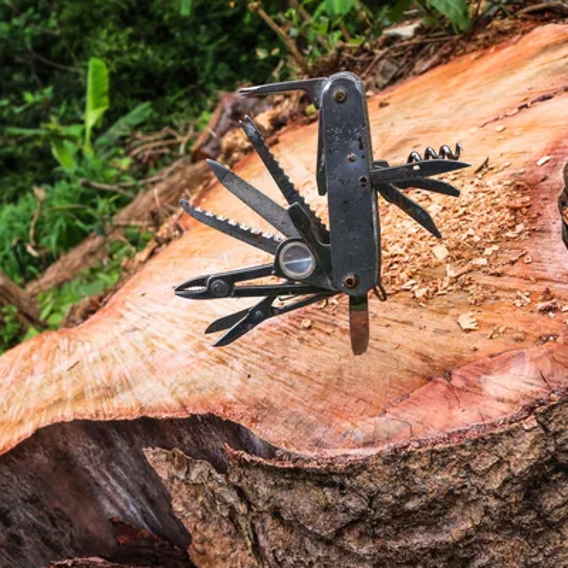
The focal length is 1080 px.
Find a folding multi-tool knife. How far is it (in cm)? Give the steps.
Pixel: (298, 223)
Edges: (219, 345), (364, 90)
Span in the image = √((364 - 219)² + (345 - 90)²) = 293 px
Actual span ≈ 12.0 cm
Depth = focal length × actual span / span in the image = 1080 × 12.0 / 293 = 44.2 cm
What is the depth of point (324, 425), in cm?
42.8
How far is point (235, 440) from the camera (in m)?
0.452
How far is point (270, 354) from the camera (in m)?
0.477
